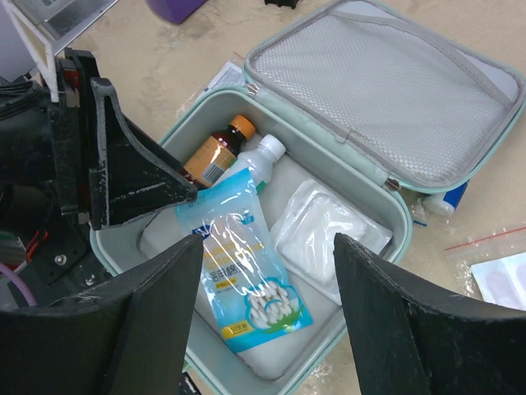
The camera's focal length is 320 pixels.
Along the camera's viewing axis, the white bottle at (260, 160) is 14 in out.
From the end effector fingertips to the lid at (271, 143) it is 9 in.
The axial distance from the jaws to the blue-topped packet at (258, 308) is 2 in.
